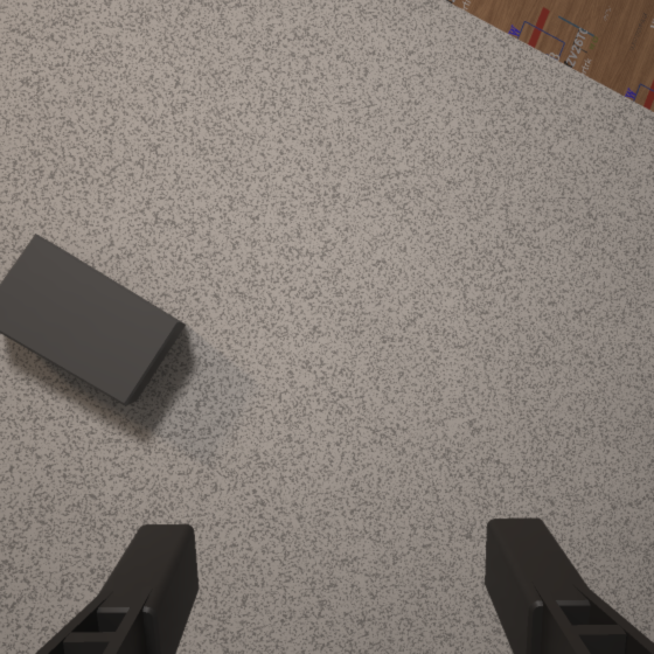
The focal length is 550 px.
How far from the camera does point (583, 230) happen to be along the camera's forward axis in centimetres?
38.2

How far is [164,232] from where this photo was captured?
339 millimetres

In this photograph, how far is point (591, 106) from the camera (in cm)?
38.8

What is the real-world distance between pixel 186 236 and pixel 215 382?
93 millimetres

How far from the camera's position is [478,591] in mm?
359

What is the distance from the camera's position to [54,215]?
12.99 inches

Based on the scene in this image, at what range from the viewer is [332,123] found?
35.9cm

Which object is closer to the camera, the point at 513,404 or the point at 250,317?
the point at 250,317

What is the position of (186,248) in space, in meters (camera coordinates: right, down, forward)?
(-0.088, -0.049, 0.341)

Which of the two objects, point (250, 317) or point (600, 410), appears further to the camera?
point (600, 410)

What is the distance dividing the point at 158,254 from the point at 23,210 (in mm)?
82

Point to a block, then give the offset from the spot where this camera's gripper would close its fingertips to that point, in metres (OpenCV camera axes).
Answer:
(84, 321), offset (-0.135, -0.047, 0.192)

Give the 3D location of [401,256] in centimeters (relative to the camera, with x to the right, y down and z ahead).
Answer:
(4.9, -4.7, 36.1)

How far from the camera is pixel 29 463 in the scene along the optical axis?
0.321m

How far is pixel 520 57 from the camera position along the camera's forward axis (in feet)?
1.250

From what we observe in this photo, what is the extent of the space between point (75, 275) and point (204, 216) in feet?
0.282

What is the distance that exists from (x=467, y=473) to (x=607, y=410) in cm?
11.0

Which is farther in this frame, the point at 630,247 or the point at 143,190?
the point at 630,247
